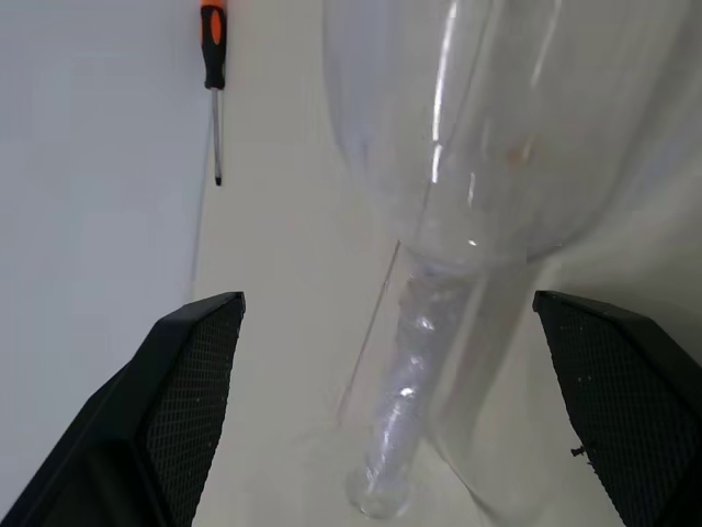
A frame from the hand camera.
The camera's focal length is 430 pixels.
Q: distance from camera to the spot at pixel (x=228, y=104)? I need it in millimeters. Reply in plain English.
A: The spot at pixel (x=228, y=104) sits about 418 millimetres away.
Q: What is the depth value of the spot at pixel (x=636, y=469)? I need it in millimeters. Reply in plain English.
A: Approximately 68 millimetres.
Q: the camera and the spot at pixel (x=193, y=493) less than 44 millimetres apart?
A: no
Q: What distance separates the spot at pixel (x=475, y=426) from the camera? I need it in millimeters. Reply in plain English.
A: 134 millimetres from the camera.
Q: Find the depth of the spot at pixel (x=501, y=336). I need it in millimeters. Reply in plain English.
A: About 120 millimetres.
